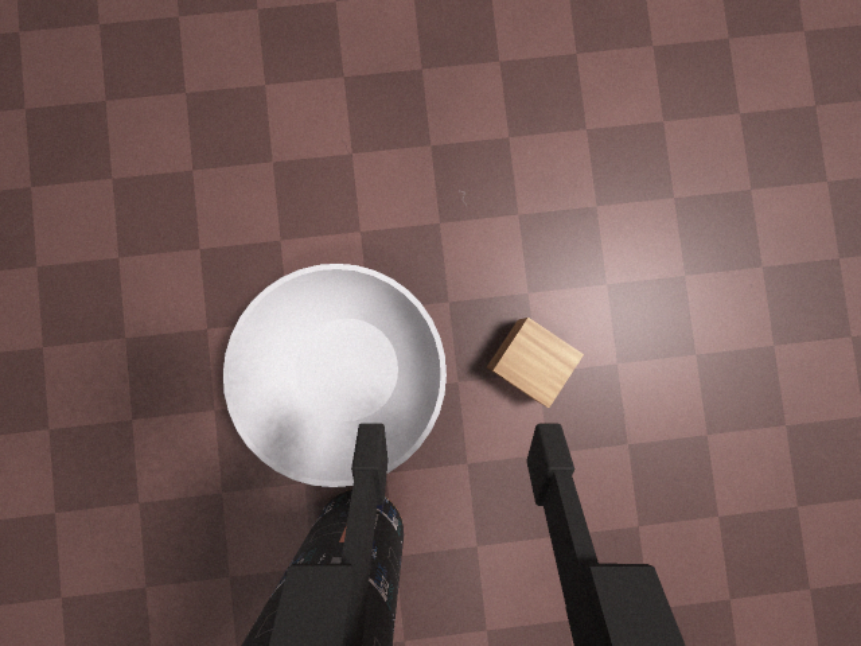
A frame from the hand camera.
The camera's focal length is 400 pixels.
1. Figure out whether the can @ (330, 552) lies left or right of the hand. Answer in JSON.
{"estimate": "left"}
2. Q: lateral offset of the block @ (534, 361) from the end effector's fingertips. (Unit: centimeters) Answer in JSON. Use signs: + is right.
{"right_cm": 5.0}
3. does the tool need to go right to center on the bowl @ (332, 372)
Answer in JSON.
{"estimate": false}
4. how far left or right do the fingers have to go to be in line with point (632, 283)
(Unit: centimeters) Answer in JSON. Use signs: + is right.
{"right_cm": 11.9}
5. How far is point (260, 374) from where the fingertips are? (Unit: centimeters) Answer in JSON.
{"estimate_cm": 14.4}
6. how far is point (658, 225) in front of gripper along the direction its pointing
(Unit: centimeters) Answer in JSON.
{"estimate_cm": 16.0}
